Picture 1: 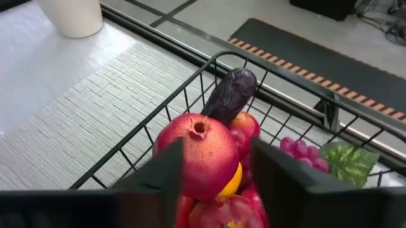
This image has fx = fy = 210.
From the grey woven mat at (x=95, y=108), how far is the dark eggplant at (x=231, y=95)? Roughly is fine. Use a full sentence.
As the crow flies, the grey woven mat at (x=95, y=108) to the dark eggplant at (x=231, y=95) is 230 mm.
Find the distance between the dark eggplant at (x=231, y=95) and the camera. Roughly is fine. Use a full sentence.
In this image, the depth of the dark eggplant at (x=231, y=95) is roughly 231 mm.
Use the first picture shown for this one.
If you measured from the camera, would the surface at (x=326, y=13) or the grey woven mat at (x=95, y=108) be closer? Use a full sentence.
Of the surface at (x=326, y=13) and the grey woven mat at (x=95, y=108), the shallower in depth is the grey woven mat at (x=95, y=108).
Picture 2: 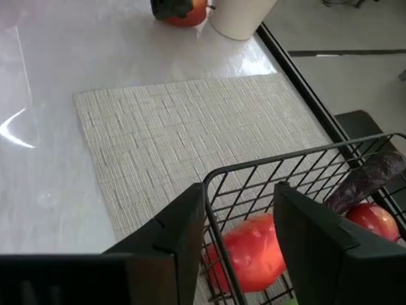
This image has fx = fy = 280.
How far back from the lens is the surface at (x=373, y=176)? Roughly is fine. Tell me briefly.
The surface at (x=373, y=176) sits 297 mm from the camera.
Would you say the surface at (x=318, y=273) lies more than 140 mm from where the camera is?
No
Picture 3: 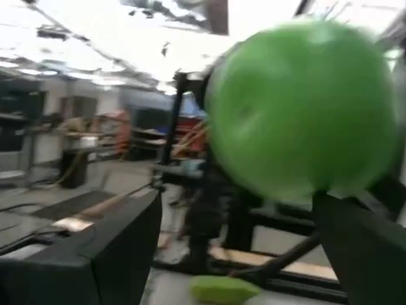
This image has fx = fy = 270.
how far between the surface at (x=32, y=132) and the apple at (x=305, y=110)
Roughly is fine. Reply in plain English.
Straight-line distance, the surface at (x=32, y=132) to the apple at (x=305, y=110): 4211 mm.
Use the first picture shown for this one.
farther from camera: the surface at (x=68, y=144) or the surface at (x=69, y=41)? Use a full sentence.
Of the two, the surface at (x=68, y=144) and the surface at (x=69, y=41), the farther is the surface at (x=69, y=41).
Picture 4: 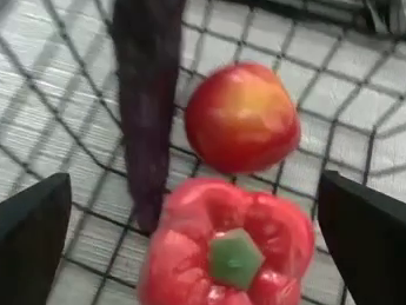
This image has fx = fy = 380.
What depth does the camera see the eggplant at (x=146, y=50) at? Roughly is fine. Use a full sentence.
The z-distance from the camera to the eggplant at (x=146, y=50) is 179 mm.
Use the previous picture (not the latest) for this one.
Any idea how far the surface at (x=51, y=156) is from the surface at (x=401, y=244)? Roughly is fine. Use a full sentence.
distance from the surface at (x=51, y=156) to the surface at (x=401, y=244) is roughly 4308 mm
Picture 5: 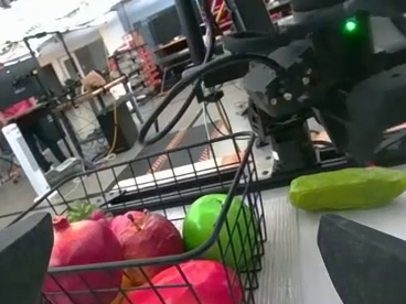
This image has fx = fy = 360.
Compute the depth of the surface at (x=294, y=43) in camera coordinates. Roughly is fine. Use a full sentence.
Looking through the camera, the surface at (x=294, y=43) is about 329 mm away.
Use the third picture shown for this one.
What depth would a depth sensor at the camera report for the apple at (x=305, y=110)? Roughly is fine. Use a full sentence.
The estimated depth of the apple at (x=305, y=110) from the camera is 93 mm.
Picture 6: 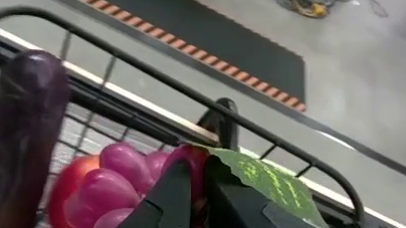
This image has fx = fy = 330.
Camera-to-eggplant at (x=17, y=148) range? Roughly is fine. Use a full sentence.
The eggplant at (x=17, y=148) appears at a camera distance of 153 mm.
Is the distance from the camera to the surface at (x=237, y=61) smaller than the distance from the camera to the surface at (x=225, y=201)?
No
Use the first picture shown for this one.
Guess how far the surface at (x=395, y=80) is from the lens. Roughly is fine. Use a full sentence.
Relative to the camera, the surface at (x=395, y=80) sits at a depth of 1638 mm.
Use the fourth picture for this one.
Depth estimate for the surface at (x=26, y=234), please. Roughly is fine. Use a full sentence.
Relative to the camera, the surface at (x=26, y=234) sits at a depth of 75 mm.
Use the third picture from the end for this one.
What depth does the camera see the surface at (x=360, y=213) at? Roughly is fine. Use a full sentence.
The surface at (x=360, y=213) lies at roughly 93 mm from the camera.
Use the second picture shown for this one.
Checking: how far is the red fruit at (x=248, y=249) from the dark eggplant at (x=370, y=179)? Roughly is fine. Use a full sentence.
Measured in 3D, the distance from the red fruit at (x=248, y=249) to the dark eggplant at (x=370, y=179) is 167 mm.
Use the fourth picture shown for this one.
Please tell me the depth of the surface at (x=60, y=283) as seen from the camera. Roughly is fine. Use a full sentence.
The surface at (x=60, y=283) has a depth from the camera of 206 mm.
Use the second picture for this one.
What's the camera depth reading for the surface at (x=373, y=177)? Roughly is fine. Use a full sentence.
The distance from the camera to the surface at (x=373, y=177) comes out to 297 mm.
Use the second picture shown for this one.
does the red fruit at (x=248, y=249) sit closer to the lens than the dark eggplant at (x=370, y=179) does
Yes
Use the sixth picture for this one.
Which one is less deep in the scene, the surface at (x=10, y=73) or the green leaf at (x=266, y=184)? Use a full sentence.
The surface at (x=10, y=73) and the green leaf at (x=266, y=184) differ in depth, and the closer of them is the green leaf at (x=266, y=184).
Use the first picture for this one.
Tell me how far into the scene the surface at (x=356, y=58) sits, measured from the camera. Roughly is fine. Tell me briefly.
The depth of the surface at (x=356, y=58) is 1772 mm.
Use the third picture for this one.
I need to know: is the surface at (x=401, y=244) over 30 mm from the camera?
Yes
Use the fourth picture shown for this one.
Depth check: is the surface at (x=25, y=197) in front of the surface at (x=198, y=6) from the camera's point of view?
Yes
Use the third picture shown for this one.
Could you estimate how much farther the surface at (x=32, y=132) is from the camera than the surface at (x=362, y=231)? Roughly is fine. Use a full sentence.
The front-to-back separation from the surface at (x=362, y=231) back to the surface at (x=32, y=132) is 3571 mm.
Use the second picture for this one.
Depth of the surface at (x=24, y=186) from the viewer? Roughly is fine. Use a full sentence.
Looking through the camera, the surface at (x=24, y=186) is about 278 mm away.
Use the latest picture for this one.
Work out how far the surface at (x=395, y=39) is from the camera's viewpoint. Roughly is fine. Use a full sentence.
The estimated depth of the surface at (x=395, y=39) from the camera is 2959 mm.
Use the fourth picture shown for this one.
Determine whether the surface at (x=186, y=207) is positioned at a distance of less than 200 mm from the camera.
Yes
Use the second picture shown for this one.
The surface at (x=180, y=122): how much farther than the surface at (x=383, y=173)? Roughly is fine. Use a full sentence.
The depth of the surface at (x=180, y=122) exceeds that of the surface at (x=383, y=173) by 85 mm.
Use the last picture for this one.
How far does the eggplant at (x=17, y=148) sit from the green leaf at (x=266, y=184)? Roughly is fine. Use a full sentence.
Going straight from the green leaf at (x=266, y=184) to the eggplant at (x=17, y=148) covers 124 mm.
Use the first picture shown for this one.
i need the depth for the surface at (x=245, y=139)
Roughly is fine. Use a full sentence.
The distance from the camera to the surface at (x=245, y=139) comes out to 235 mm.
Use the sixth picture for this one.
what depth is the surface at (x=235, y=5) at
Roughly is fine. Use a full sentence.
Seen from the camera, the surface at (x=235, y=5) lies at a depth of 2207 mm.
